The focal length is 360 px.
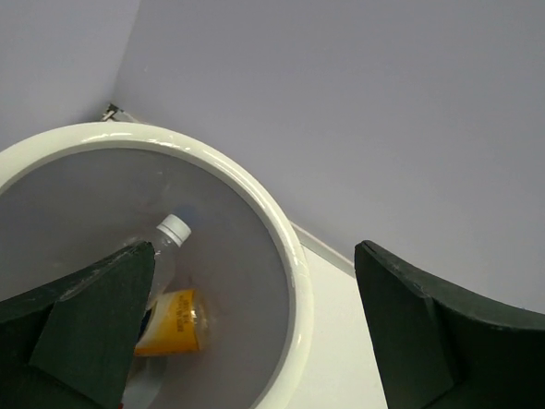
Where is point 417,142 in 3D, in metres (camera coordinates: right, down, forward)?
(0.222, -0.094, 0.552)

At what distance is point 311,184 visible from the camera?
0.663 metres

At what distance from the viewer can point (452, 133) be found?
1.733 feet

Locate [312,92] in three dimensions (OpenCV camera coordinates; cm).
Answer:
(6.0, -16.7, 54.2)

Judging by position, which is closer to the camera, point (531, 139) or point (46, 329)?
point (46, 329)

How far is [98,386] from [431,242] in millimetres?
679

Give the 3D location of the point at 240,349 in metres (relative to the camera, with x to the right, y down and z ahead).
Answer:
(-0.028, 0.129, 0.318)

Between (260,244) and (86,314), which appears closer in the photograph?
(86,314)

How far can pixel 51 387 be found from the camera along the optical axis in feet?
0.258

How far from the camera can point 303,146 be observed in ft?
2.005

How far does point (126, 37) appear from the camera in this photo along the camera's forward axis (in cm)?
54.2

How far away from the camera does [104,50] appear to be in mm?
505

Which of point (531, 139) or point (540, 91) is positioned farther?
point (531, 139)

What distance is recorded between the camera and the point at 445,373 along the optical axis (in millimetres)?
77

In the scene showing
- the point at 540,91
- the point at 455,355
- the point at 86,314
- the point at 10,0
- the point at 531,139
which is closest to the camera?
the point at 455,355

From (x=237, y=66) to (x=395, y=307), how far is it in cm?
50.5

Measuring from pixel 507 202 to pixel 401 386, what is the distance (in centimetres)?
59.3

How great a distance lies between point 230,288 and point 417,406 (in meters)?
0.277

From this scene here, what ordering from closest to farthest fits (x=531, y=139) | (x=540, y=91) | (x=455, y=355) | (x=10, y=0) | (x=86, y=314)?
(x=455, y=355) < (x=86, y=314) < (x=10, y=0) < (x=540, y=91) < (x=531, y=139)

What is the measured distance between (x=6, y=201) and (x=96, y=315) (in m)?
0.181

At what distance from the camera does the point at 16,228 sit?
254mm

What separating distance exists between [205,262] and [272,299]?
98 mm

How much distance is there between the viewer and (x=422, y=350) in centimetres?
8.8
